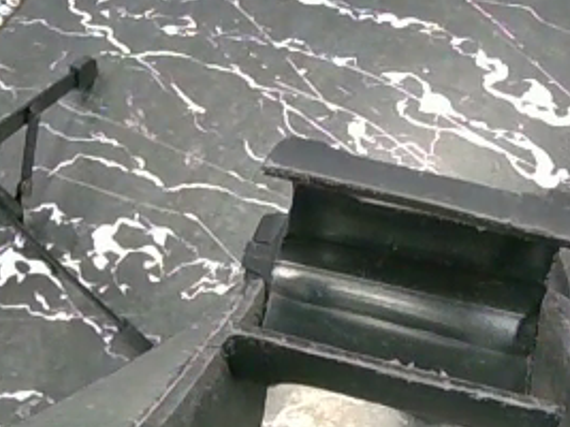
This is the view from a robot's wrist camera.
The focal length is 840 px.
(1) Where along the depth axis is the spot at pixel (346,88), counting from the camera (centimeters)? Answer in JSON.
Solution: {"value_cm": 49.5}
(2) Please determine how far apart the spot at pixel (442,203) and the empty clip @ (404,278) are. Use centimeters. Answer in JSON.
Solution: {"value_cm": 2.1}
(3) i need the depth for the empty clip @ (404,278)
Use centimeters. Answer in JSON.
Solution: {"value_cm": 13.2}
